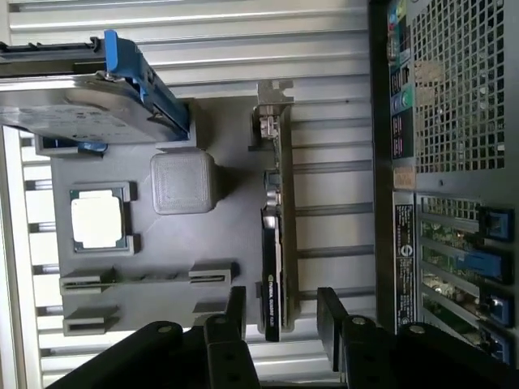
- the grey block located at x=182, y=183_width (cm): 3
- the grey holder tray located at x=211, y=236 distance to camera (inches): 11
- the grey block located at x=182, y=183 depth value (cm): 15
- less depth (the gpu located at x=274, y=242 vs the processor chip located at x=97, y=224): gpu
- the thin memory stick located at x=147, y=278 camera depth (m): 0.28
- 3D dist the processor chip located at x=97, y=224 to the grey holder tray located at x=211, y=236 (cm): 10
